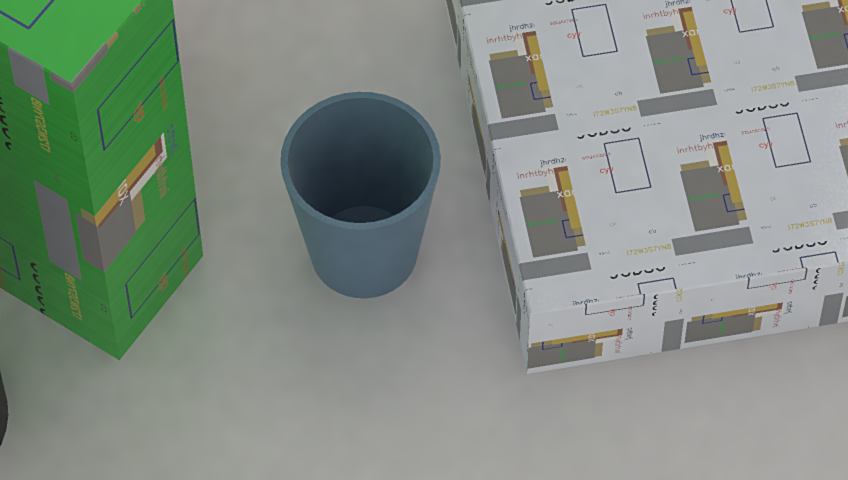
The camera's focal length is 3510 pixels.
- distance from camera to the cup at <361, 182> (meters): 1.5
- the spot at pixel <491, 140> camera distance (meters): 1.5
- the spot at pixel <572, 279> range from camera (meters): 1.4
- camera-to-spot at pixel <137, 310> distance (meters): 1.5
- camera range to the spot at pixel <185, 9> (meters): 1.6
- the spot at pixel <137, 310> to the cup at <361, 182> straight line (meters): 0.1
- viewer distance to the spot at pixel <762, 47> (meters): 1.5
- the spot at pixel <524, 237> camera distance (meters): 1.4
